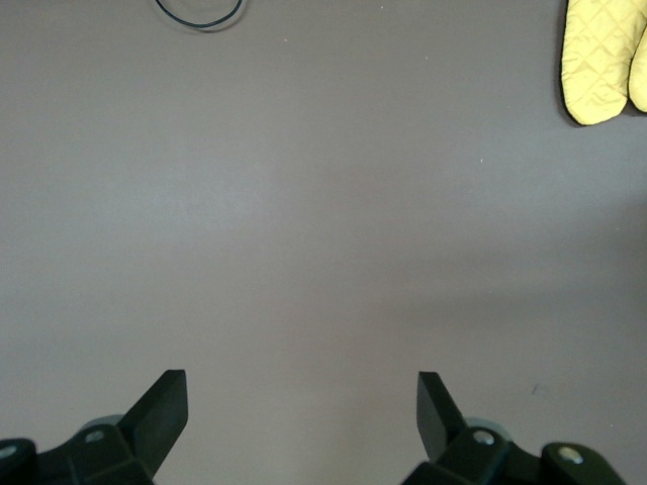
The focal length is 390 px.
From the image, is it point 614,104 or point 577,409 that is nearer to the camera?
point 614,104

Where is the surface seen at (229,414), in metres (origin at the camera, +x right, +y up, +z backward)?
(-0.159, -0.277, -0.643)

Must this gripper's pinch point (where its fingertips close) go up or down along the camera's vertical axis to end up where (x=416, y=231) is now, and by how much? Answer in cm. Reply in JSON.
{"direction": "up", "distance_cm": 8.6}

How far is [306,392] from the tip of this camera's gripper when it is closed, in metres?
0.51

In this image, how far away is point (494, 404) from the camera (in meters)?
0.64

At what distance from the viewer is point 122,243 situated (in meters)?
0.63

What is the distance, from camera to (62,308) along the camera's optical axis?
0.64 metres

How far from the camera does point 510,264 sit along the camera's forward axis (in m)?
0.62

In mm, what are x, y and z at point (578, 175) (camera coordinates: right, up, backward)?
(395, 112, -609)

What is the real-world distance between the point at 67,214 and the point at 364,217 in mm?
477

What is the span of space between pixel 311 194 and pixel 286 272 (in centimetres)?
12.9

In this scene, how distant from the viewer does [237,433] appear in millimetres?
645

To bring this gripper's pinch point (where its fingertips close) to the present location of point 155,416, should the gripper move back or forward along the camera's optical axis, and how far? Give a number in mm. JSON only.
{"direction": "back", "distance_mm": 42}

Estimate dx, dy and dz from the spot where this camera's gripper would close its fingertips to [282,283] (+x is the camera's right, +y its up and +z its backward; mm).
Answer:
(-60, 4, -462)

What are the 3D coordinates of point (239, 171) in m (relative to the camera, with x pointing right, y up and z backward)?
(-0.138, 0.119, -0.616)

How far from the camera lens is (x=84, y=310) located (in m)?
0.64

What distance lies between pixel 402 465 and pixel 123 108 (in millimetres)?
732

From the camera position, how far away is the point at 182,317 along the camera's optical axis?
0.63 meters

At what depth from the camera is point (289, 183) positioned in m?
0.62

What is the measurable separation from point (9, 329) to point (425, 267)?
0.69 metres

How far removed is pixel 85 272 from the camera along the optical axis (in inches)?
24.82

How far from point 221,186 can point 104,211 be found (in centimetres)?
19.5

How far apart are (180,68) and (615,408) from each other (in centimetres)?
88.5

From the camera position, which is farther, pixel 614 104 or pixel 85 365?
pixel 85 365
